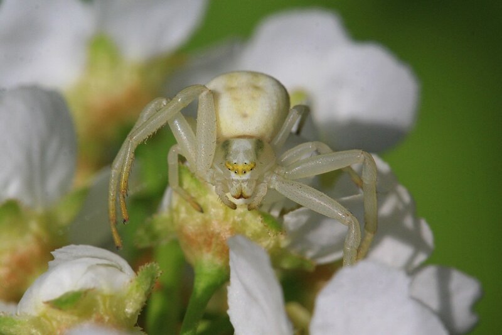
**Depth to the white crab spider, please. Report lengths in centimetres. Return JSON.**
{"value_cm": 7.6}

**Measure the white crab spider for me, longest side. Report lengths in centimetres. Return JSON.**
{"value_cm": 1.4}

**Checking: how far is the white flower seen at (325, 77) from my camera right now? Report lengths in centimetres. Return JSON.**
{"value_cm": 9.0}

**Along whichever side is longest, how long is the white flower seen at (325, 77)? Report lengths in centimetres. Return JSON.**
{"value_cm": 1.5}

